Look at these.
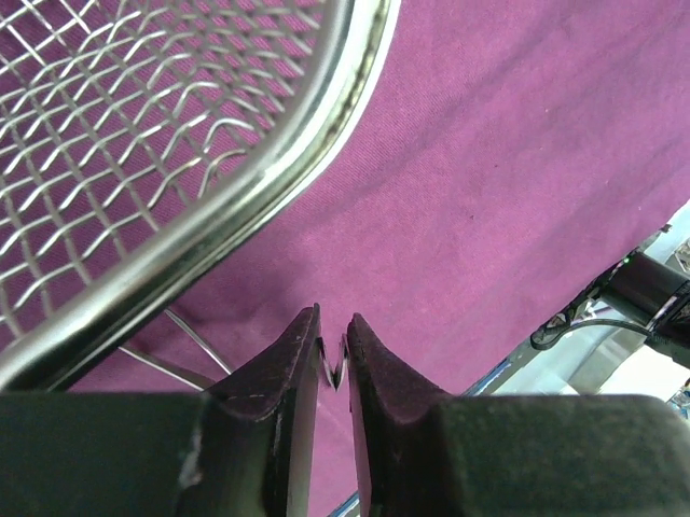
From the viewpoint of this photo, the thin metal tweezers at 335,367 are 219 mm away.
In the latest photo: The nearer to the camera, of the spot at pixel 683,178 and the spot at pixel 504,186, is the spot at pixel 504,186.
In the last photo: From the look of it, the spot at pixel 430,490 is 36 mm from the camera.
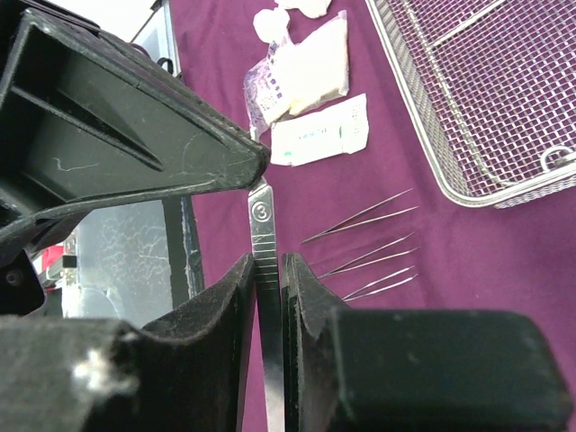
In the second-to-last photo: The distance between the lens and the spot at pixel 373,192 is 157 mm.
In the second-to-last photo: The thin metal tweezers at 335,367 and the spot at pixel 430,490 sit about 186 mm from each other.
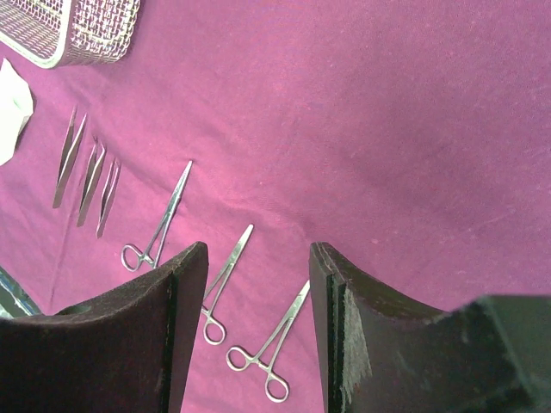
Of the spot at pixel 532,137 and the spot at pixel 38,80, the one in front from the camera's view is the spot at pixel 532,137.
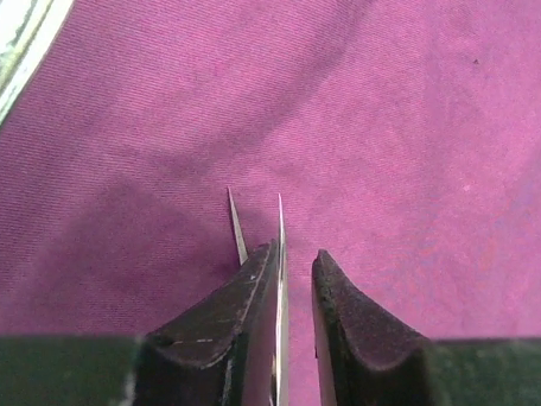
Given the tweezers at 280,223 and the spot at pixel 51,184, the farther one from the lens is the tweezers at 280,223.
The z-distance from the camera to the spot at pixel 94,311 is 138 mm.
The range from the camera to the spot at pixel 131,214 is 133 mm.
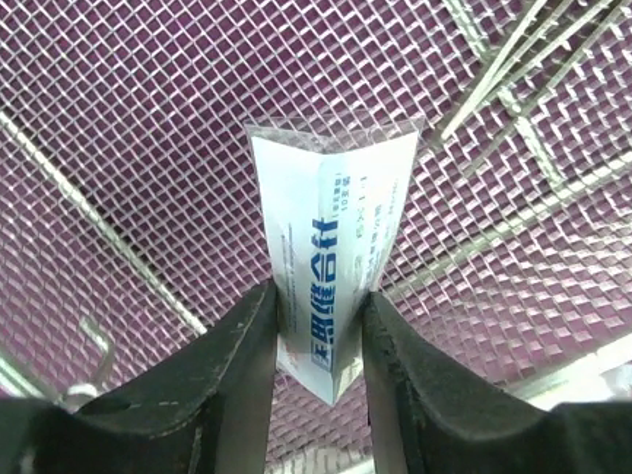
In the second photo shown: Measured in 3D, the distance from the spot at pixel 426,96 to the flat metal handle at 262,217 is 245 mm.
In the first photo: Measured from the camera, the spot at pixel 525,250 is 275 mm away.
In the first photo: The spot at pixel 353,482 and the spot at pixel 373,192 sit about 285 mm from each other.
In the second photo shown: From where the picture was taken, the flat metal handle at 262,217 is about 130 mm away.
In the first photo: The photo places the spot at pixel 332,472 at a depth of 307 mm.
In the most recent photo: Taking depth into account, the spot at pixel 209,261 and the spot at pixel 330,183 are 135 mm apart.
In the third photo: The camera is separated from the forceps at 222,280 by 314 mm.
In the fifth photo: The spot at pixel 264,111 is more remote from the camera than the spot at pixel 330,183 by 92 mm.
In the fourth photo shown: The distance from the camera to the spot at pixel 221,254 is 155 mm.
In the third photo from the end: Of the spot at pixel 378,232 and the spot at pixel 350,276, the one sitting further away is the spot at pixel 378,232.
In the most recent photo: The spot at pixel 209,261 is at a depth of 236 mm.
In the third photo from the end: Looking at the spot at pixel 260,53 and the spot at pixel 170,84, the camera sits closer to the spot at pixel 260,53.
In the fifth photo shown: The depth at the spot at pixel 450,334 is 219 mm.
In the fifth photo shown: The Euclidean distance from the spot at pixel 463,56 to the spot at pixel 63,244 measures 170 mm.
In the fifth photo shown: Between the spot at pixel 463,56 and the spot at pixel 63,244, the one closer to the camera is the spot at pixel 463,56.
